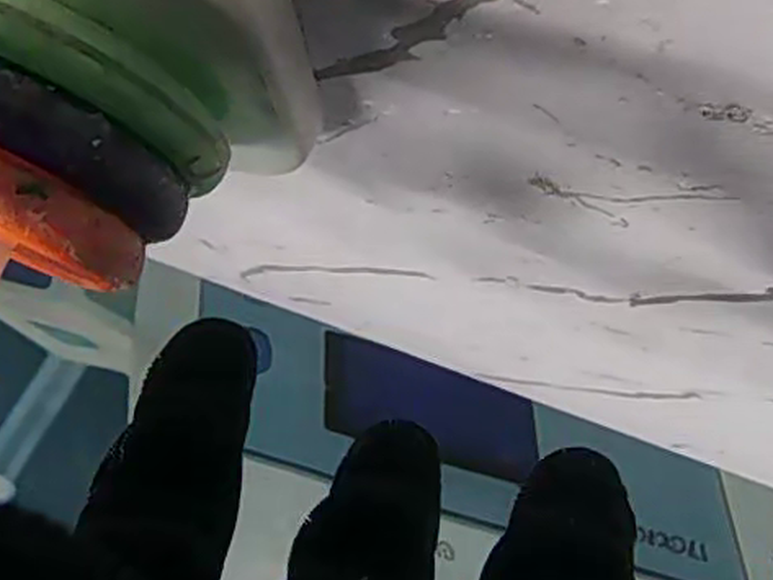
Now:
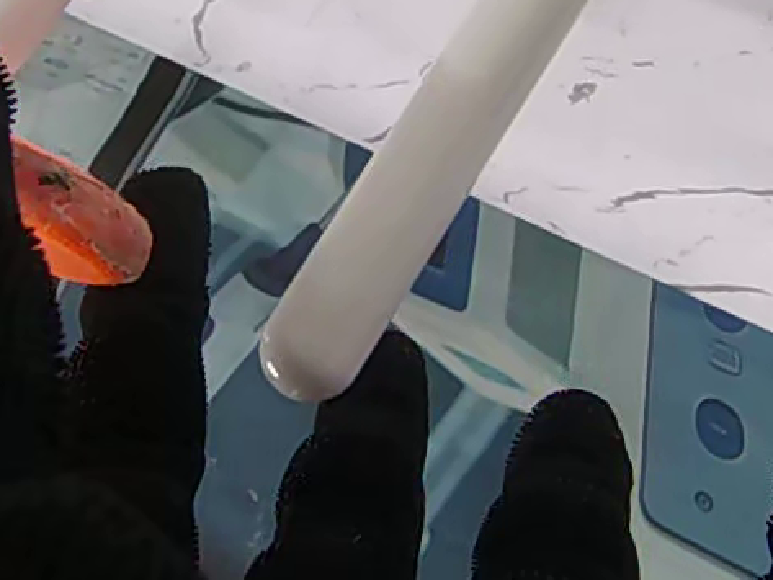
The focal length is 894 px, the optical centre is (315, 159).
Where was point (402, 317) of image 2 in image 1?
out of view
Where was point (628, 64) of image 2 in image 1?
out of view
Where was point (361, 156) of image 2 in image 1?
out of view
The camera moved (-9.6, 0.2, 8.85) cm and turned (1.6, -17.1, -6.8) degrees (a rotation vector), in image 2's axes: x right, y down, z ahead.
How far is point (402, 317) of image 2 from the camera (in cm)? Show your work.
Match in image 1: out of view, so can't triangulate
Estimated depth ≈ 54.5 cm
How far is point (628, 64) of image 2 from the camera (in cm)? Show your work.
Match in image 1: out of view, so can't triangulate
Estimated depth ≈ 20.2 cm
